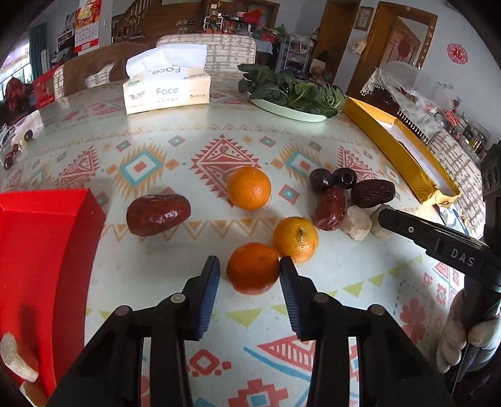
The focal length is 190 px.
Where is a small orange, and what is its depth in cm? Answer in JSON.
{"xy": [252, 268], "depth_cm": 10.4}
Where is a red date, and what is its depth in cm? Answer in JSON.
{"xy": [158, 214], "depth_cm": 11.9}
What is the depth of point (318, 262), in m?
0.144
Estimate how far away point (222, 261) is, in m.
0.133
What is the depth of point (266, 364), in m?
0.093
